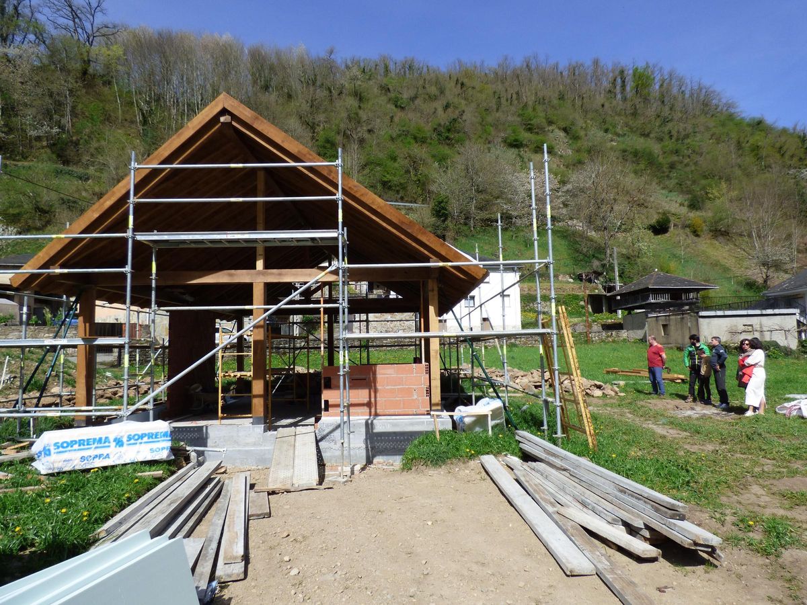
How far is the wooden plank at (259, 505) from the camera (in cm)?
566.0
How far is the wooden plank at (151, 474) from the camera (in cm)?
613.3
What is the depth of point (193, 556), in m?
4.230
